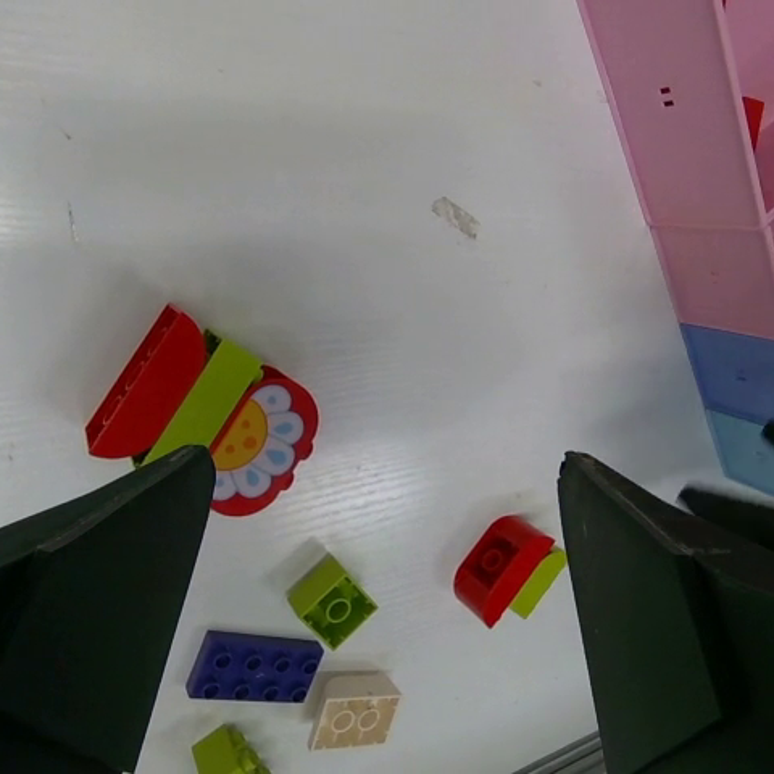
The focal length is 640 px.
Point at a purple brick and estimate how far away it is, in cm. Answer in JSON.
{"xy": [239, 668], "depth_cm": 31.0}
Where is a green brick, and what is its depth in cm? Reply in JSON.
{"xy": [329, 600], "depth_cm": 31.5}
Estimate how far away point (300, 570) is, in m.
0.33
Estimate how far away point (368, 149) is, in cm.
29.0
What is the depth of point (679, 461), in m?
0.46
